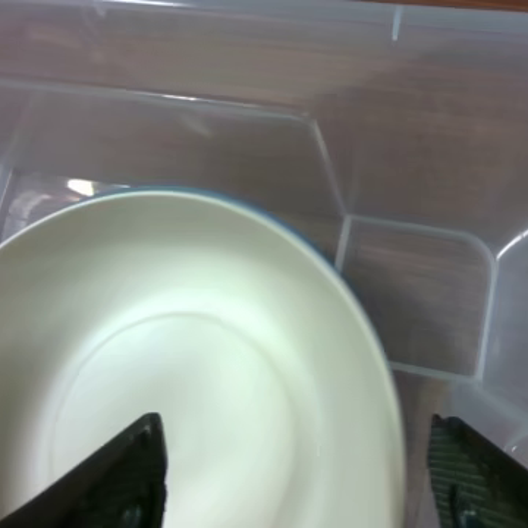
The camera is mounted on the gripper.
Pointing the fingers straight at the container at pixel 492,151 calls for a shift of 6.0 cm to the right and 3.9 cm up.
